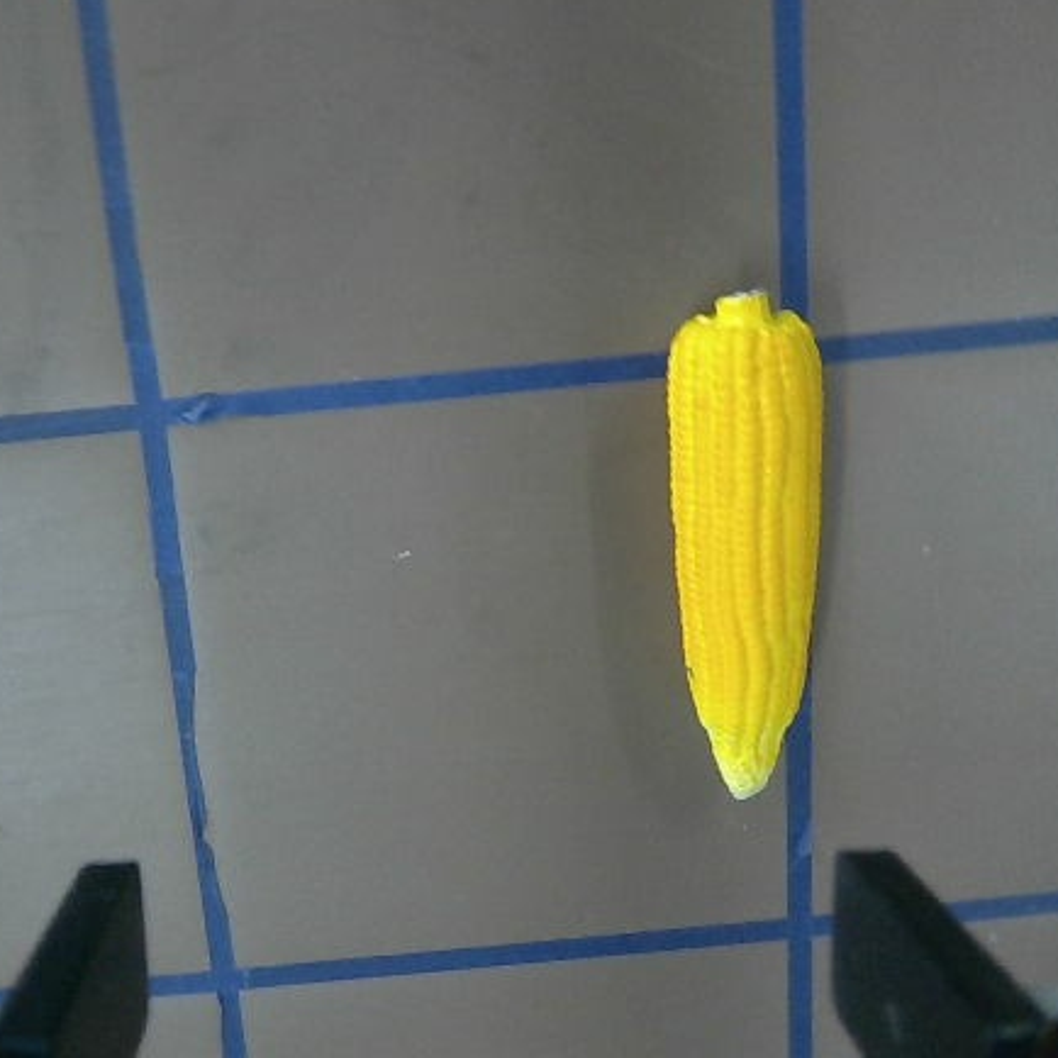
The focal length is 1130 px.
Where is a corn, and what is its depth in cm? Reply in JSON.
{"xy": [742, 362], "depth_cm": 37.0}
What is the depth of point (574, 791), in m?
0.453
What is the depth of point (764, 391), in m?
0.370
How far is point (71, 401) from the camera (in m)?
0.415
